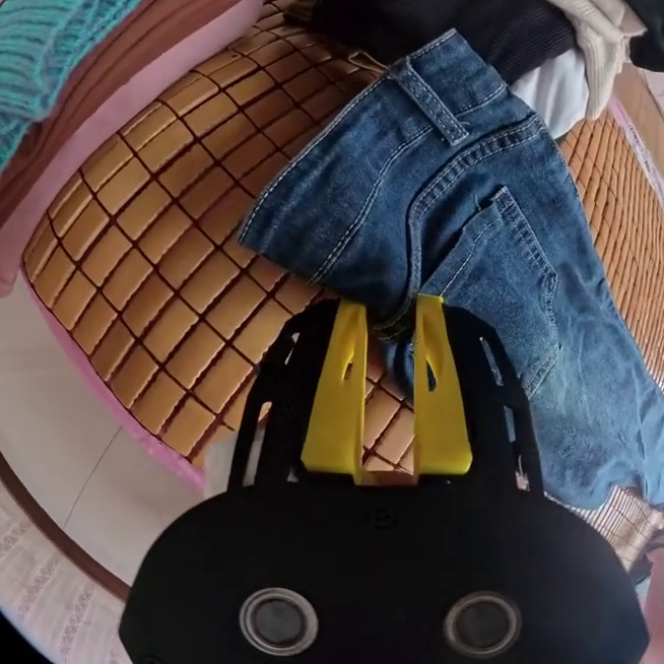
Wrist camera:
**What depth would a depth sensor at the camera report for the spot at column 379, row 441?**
197 millimetres

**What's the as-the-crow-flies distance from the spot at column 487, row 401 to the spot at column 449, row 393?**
12 millimetres

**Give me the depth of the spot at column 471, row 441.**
65 millimetres

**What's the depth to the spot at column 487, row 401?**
72 millimetres

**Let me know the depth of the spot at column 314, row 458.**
69 millimetres

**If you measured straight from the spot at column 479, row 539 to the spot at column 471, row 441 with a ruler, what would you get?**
27 millimetres

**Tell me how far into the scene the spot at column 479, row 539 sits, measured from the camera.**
42 millimetres

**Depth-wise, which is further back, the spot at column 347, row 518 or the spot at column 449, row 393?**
the spot at column 449, row 393

